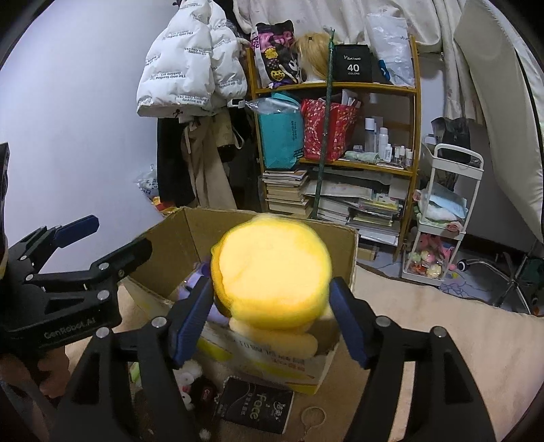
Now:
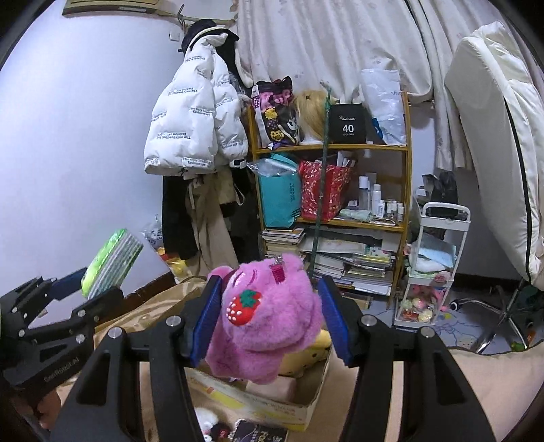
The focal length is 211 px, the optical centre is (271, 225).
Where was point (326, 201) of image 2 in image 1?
[331, 141]
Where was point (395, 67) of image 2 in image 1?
[402, 16]
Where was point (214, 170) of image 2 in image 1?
[212, 113]
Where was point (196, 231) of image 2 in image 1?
[192, 177]
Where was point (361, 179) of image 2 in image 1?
[367, 120]
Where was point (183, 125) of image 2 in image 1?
[178, 64]
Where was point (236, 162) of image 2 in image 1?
[235, 102]
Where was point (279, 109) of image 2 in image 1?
[280, 49]
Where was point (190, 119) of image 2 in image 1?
[185, 59]
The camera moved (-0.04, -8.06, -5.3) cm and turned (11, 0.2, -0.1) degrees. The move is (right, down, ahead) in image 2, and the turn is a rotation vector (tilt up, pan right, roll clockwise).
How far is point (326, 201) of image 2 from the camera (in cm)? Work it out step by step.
Same point in image 1: (331, 141)
Lens distortion: too large to triangulate
Estimated depth ≈ 84.9 cm
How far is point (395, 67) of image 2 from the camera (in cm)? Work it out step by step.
Same point in image 1: (402, 16)
Lens distortion: too large to triangulate
Estimated depth ≈ 59.6 cm
